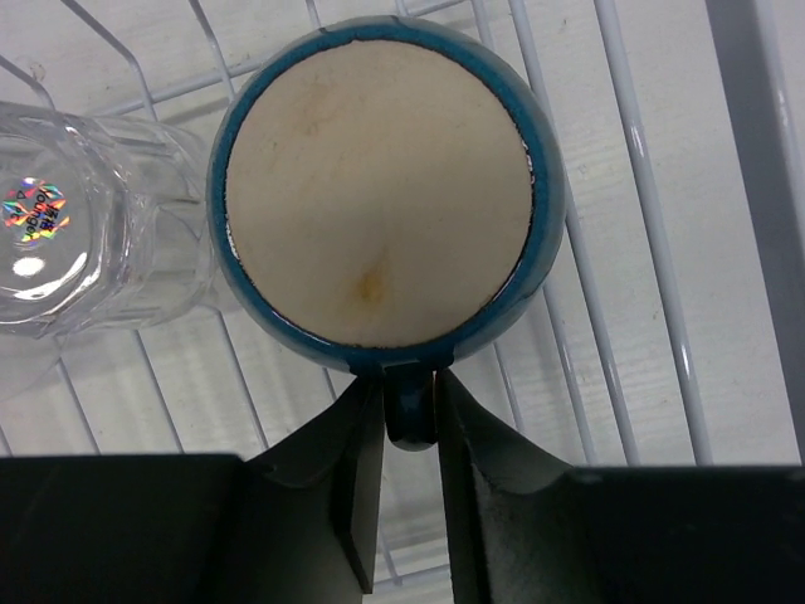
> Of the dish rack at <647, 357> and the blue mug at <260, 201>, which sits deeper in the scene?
The dish rack
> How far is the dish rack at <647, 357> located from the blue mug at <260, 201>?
153 mm
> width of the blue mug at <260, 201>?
74 mm
